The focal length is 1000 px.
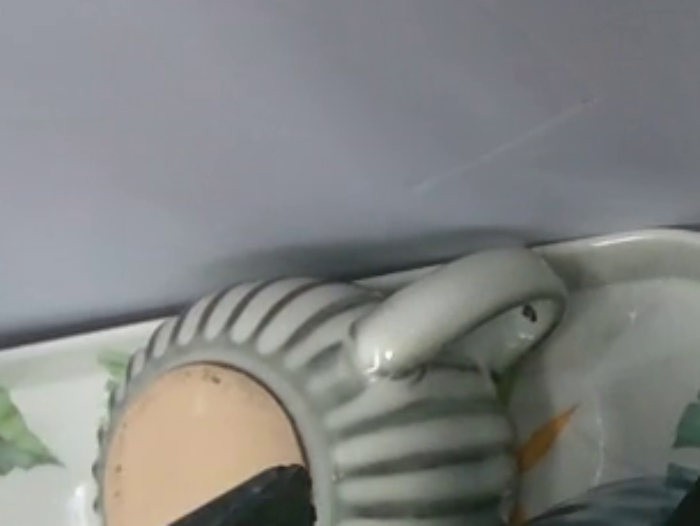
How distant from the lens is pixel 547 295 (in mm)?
233

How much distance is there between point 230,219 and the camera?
0.217m

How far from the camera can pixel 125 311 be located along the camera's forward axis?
1.036 ft

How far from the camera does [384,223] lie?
219 millimetres

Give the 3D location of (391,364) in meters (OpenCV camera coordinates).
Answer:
(0.009, 0.022, 0.217)

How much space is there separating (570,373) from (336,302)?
0.069m

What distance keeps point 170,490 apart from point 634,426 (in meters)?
0.114

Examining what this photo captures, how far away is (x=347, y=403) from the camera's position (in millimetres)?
215

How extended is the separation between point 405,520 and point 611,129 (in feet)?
0.316

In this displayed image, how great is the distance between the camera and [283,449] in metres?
0.215

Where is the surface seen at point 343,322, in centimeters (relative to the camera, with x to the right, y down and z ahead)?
(-0.1, 1.4, 22.8)

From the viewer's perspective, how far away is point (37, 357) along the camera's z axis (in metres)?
0.358

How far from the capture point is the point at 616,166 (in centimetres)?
18.1

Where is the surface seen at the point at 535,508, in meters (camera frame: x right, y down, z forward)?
(0.050, 0.066, 0.262)

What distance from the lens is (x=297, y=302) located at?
234 mm
